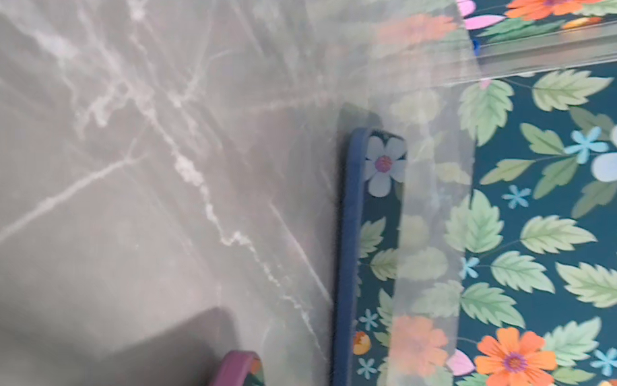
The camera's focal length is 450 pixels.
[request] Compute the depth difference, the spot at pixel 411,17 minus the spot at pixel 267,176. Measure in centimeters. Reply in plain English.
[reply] Depth-wise, the spot at pixel 411,17 exceeds the spot at pixel 267,176 by 16.9 centimetres.
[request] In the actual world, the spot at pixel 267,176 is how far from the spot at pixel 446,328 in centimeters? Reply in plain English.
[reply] The Euclidean distance from the spot at pixel 267,176 to the spot at pixel 446,328 measures 47.5 centimetres.
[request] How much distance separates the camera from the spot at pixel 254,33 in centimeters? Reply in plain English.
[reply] From where the picture was taken, the spot at pixel 254,33 is about 13.8 centimetres away.
